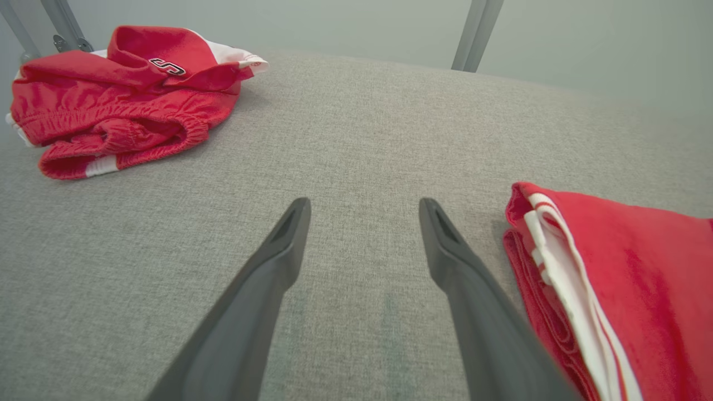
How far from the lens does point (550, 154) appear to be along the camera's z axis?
231 millimetres

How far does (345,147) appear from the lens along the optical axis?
211 millimetres

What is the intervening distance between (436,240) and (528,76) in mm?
769

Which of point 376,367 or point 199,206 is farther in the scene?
point 199,206

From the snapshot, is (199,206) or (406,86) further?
(406,86)

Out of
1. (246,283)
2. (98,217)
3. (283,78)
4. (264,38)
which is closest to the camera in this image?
(246,283)

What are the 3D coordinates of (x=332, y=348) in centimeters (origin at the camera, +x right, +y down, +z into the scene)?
(-1.1, 7.0, 12.4)

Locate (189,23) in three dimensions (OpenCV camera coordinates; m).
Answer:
(-0.373, -0.381, 0.586)

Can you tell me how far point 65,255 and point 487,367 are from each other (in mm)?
199

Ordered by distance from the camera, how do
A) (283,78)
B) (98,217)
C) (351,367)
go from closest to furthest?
(351,367) → (98,217) → (283,78)

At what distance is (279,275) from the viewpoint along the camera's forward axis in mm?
81

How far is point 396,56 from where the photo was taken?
0.647 m

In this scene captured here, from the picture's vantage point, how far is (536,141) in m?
0.242

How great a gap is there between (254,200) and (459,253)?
0.423ft

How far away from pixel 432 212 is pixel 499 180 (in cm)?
12.9

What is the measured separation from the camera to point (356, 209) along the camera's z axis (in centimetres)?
17.3

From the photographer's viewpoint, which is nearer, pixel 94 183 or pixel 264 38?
pixel 94 183

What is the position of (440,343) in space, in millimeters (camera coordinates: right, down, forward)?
(40, 71, 129)

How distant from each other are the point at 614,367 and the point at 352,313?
0.355 ft

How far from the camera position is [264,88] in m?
0.264

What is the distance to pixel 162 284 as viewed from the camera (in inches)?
5.23

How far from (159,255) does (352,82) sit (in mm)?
235

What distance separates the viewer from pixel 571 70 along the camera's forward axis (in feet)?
2.143
